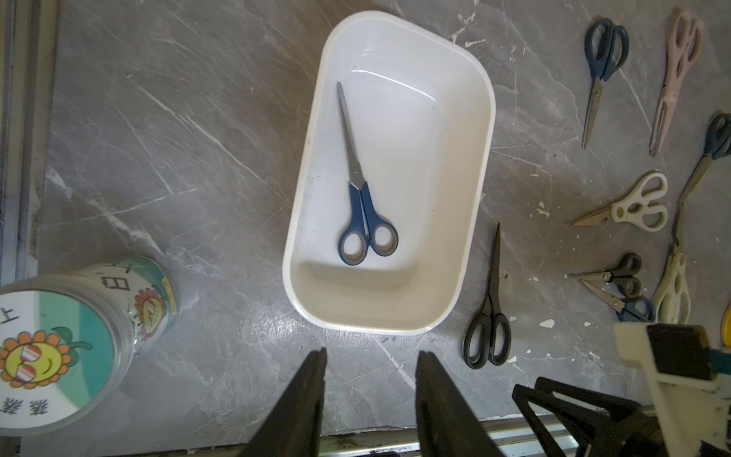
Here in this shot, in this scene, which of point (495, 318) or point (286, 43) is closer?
point (286, 43)

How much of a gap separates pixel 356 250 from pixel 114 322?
19.1cm

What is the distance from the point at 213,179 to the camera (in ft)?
0.776

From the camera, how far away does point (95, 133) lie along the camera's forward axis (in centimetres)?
21.1

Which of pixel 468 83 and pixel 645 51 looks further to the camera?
pixel 645 51

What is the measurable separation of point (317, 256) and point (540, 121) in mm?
325

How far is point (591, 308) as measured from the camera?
1.251ft

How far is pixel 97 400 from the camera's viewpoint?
152 mm

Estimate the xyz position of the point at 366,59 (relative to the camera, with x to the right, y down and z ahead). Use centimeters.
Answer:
(-0.1, -15.3, 25.8)

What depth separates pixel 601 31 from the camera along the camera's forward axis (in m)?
0.350

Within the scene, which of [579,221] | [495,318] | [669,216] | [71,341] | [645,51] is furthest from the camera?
[669,216]

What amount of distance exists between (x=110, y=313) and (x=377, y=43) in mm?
276

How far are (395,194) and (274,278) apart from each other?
0.153 metres

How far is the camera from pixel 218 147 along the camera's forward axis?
0.236 meters

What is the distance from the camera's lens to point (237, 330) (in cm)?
25.1

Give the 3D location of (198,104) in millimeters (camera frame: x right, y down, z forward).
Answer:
(-152, -98, 229)

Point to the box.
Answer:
[411,183]

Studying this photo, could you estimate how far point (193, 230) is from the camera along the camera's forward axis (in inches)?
9.26
